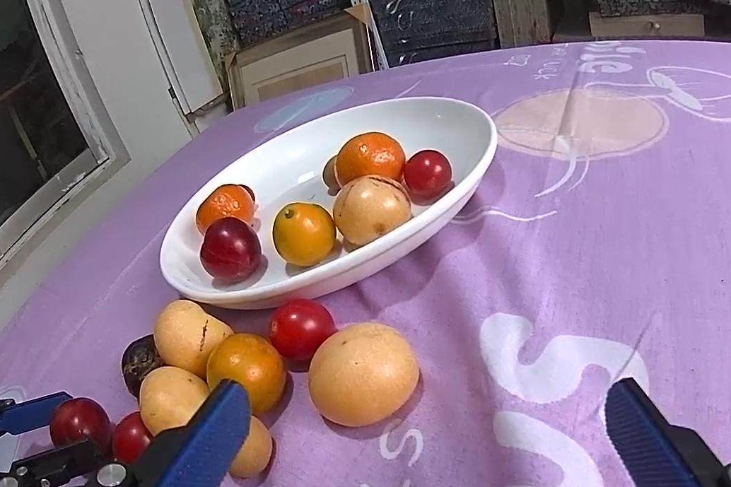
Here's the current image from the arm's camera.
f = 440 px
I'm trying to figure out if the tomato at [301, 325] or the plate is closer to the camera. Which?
The tomato
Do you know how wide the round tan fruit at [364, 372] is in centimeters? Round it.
5 cm
